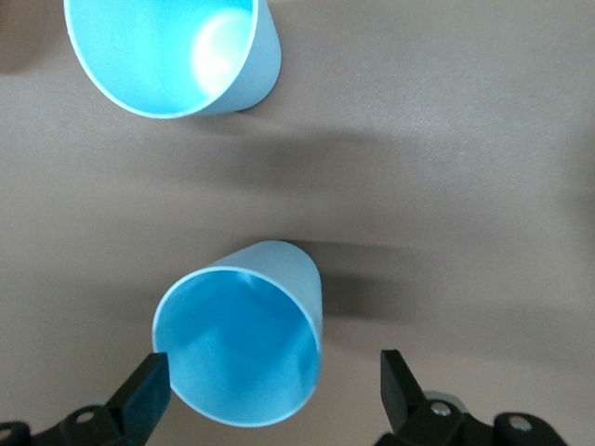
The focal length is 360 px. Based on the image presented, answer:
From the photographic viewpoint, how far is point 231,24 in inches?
8.06

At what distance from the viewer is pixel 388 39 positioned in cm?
19.3

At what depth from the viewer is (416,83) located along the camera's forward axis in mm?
195

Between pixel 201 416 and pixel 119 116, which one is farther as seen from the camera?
pixel 201 416

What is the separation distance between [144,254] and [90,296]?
60mm

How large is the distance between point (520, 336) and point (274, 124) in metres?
0.195

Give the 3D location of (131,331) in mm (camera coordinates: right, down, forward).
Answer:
(-124, 79, 263)

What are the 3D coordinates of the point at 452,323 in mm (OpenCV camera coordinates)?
(94, 61, 221)

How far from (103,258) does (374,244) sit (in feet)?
0.618

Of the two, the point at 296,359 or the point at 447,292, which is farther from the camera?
the point at 447,292

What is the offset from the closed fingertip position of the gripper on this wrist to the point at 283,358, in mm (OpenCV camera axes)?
(2, 13, 30)

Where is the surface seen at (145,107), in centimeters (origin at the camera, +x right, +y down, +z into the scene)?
(-7.0, -5.3, 16.2)

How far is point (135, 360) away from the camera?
26.9cm

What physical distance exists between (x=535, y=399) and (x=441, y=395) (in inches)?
2.19

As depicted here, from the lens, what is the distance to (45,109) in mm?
237

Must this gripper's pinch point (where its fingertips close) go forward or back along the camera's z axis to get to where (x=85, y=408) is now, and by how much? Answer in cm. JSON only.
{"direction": "back", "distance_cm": 5.8}

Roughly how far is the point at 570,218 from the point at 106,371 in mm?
330

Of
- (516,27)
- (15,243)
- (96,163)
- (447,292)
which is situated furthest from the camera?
(15,243)

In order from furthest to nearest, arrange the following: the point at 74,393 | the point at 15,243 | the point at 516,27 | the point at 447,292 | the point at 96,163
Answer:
1. the point at 74,393
2. the point at 15,243
3. the point at 96,163
4. the point at 447,292
5. the point at 516,27

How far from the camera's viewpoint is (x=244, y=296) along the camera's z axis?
0.759 feet

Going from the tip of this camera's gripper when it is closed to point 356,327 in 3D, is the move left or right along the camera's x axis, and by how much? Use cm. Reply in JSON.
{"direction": "right", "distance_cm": 4.7}

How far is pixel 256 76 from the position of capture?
0.528 feet

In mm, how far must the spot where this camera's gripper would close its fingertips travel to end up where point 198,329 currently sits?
49

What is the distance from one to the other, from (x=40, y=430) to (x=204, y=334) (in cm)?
23.2

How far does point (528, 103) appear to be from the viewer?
0.617 ft

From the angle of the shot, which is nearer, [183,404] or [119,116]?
[119,116]

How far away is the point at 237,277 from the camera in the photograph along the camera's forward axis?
232mm
